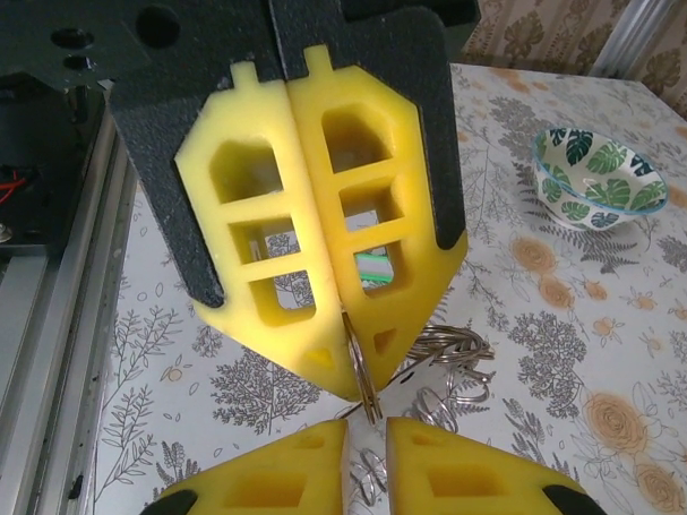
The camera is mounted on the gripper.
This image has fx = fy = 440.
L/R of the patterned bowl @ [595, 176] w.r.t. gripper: right
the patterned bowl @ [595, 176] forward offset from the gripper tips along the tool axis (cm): 36.5
